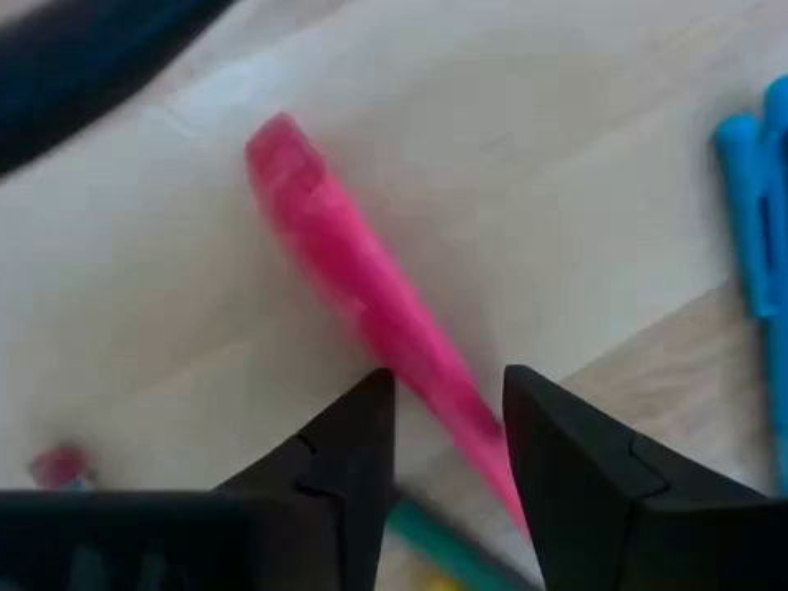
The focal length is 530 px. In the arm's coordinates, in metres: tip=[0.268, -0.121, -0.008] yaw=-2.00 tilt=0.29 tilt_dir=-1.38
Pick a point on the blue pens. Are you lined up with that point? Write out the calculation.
Blue pens: at (787, 247)
Going straight down, the gripper lands at: (453, 393)
Offset right in the picture ≈ 0.071 m
Offset up in the picture ≈ 0.029 m
Picture right, in the arm's axes = (cos(yaw), sin(yaw)) = (cos(-2.00), sin(-2.00)) = (-0.416, -0.909)
Picture up, in the arm's axes = (-sin(yaw), cos(yaw)) = (0.909, -0.416)
Move = offset right × picture right + offset up × picture up = 0.071 × (-0.416, -0.909) + 0.029 × (0.909, -0.416) = (-0.003, -0.077) m
Target = tip + move = (0.268, -0.121) + (-0.003, -0.077) = (0.265, -0.198) m
Length of the move = √((-0.003)² + (-0.077)²) = 0.077 m
Lined up (within 0.02 m)? 0.077 ≥ 0.02, so no
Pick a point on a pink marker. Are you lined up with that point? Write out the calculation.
Pink marker: at (370, 304)
Going straight down, the gripper lands at: (453, 393)
Offset right in the picture ≈ -0.017 m
Offset up in the picture ≈ 0.020 m
Picture right, in the arm's axes = (cos(yaw), sin(yaw)) = (cos(-2.00), sin(-2.00)) = (-0.416, -0.909)
Picture up, in the arm's axes = (-sin(yaw), cos(yaw)) = (0.909, -0.416)
Move = offset right × picture right + offset up × picture up = -0.017 × (-0.416, -0.909) + 0.020 × (0.909, -0.416) = (0.025, 0.007) m
Target = tip + move = (0.268, -0.121) + (0.025, 0.007) = (0.293, -0.114) m
Length of the move = √(0.025² + 0.007²) = 0.026 m
Lined up (within 0.02 m)? 0.026 ≥ 0.02, so no
